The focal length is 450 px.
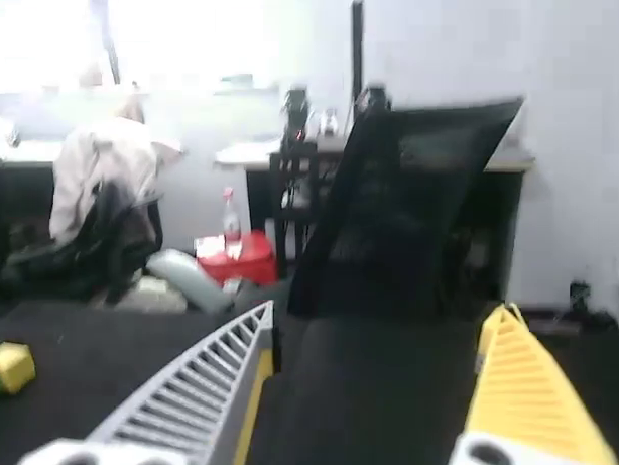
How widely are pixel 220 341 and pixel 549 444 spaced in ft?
0.229

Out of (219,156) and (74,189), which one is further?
(219,156)

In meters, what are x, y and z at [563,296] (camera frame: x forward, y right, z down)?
(1.668, 0.927, 0.232)

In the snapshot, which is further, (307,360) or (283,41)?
(283,41)

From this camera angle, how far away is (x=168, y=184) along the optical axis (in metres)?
1.811

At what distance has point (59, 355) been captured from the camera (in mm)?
550

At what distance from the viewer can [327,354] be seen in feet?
1.681

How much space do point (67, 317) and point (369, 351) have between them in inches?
17.02

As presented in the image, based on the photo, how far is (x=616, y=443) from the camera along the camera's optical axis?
35.6cm

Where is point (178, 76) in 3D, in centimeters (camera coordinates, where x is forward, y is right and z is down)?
(169.1, -48.1, -57.6)

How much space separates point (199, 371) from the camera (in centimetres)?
9.8

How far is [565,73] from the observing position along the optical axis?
1461 mm

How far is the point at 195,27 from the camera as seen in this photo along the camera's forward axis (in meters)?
1.638

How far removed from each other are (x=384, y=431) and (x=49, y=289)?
3.464 ft

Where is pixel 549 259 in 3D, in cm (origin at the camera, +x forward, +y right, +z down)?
(163.7, 86.2, 9.8)

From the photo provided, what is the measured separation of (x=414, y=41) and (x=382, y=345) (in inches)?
50.09

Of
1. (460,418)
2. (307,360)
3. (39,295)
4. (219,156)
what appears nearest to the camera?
(460,418)

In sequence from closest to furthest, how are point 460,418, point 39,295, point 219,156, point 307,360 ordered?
point 460,418 → point 307,360 → point 39,295 → point 219,156

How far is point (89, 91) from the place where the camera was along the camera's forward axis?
1.758m

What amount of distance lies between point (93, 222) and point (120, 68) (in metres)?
0.763

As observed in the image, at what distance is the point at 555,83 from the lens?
1474mm

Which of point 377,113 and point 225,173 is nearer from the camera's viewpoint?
point 377,113

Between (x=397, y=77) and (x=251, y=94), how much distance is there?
0.525 metres
